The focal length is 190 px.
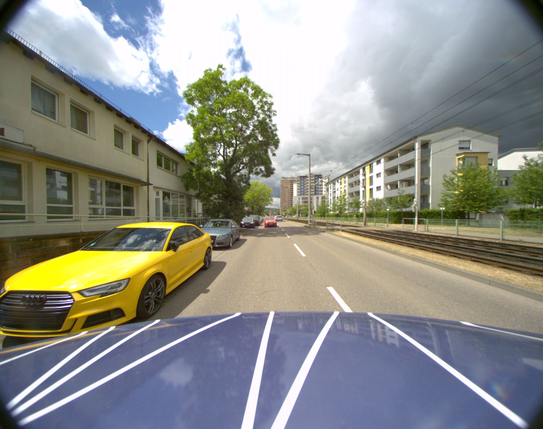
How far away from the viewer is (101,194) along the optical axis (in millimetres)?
9421

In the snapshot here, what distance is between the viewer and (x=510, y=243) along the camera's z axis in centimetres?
1013

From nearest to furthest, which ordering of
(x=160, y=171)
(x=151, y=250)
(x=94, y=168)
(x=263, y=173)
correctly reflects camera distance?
(x=151, y=250) < (x=94, y=168) < (x=160, y=171) < (x=263, y=173)

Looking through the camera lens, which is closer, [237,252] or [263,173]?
[237,252]

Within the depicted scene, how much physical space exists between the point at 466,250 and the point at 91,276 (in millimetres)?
12144

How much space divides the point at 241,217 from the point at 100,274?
1491cm

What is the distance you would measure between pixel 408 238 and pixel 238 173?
15.9m

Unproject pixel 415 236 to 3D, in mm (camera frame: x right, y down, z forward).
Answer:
(9891, 1395, 13159)

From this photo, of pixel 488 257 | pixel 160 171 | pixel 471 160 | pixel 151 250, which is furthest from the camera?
pixel 471 160

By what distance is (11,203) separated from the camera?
19.9ft

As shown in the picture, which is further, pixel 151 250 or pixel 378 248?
pixel 378 248

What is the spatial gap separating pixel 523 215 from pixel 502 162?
25.8 metres

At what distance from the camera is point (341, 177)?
60.4m

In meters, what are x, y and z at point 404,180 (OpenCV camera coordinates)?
(22.86, -6.24, 33.20)

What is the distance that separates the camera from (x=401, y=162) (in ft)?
108

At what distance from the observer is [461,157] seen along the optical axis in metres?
28.5

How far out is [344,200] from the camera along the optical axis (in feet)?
159

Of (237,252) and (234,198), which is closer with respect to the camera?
(237,252)

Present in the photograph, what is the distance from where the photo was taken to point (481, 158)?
27967 millimetres

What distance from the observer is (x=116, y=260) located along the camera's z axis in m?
3.28

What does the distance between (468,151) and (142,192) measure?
4234cm

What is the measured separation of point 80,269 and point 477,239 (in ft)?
58.4

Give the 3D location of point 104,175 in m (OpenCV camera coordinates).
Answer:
(-7.59, -1.88, 8.61)
